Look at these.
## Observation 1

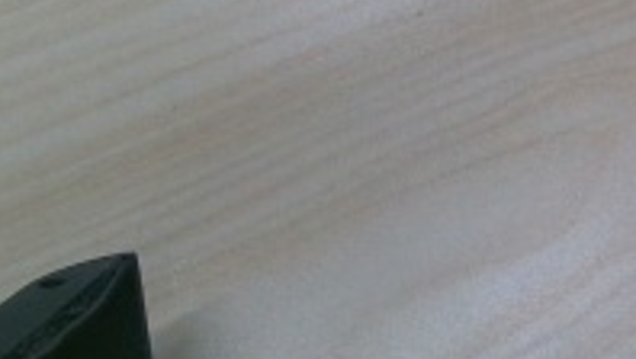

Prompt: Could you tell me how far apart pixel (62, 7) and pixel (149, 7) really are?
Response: 17 mm

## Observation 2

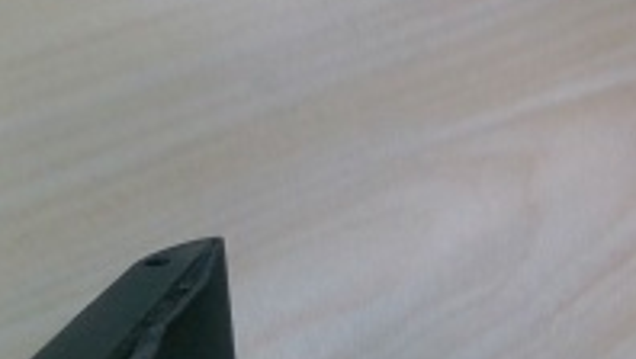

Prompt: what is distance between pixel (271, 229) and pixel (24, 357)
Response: 55 mm

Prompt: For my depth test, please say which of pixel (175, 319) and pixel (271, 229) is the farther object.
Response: pixel (271, 229)

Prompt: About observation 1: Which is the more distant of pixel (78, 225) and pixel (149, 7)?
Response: pixel (149, 7)

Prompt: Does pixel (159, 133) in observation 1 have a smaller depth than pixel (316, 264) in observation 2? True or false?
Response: true

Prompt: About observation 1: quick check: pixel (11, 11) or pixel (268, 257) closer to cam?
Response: pixel (268, 257)

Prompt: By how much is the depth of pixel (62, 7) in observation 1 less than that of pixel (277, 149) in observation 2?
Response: 25 mm

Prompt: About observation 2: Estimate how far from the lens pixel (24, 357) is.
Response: 145 mm

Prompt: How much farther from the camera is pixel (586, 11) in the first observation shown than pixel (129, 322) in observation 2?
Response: 56 mm

